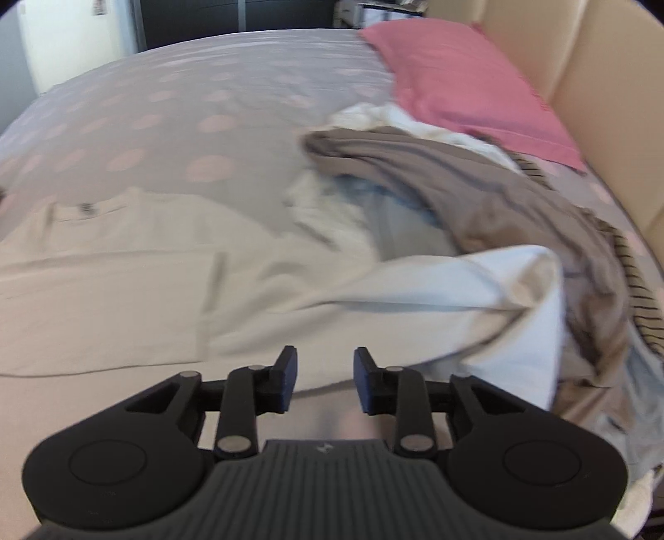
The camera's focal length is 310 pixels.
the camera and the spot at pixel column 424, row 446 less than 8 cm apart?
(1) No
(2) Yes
(2)
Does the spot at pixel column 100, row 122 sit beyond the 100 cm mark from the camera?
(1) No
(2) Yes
(1)
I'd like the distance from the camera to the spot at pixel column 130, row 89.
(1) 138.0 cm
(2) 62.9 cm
(2)
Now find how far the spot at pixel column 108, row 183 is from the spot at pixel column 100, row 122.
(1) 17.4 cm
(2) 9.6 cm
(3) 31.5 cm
(3)
